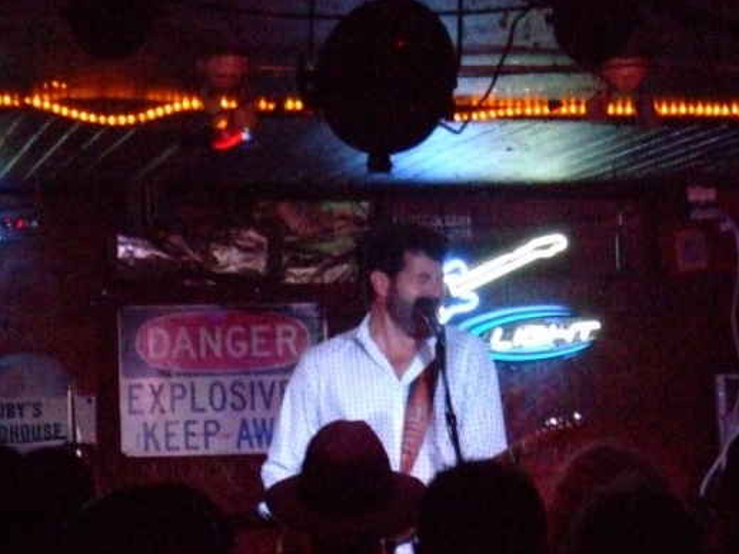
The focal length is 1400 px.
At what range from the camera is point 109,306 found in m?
9.10

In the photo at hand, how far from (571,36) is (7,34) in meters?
2.35

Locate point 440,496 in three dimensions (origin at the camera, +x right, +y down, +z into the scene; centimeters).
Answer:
(14, 43, 276)

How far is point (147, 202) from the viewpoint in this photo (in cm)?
901

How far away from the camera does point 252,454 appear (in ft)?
29.9

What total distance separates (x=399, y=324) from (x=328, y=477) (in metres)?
2.44

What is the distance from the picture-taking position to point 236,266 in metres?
9.27

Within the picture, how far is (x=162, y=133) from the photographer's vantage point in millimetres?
7432

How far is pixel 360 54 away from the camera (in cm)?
442

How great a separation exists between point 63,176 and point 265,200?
137 cm

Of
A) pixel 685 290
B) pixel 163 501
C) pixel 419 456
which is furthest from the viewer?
pixel 685 290

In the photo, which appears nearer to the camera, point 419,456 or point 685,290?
point 419,456

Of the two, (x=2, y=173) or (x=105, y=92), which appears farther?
(x=2, y=173)

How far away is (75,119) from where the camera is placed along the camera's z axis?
677cm

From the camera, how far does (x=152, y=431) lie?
899 centimetres

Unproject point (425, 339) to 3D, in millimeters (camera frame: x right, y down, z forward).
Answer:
(221, 247, 5548)

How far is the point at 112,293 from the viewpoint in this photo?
9.09 m

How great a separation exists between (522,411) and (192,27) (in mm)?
4528

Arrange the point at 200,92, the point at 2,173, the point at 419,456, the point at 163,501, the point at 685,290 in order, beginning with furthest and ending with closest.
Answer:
the point at 685,290, the point at 2,173, the point at 200,92, the point at 419,456, the point at 163,501

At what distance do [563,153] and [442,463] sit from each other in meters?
3.63

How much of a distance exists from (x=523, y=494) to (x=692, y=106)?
4821 mm

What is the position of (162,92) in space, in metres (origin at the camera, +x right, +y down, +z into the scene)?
(-0.98, -0.87, 6.65)

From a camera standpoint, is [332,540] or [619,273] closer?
[332,540]
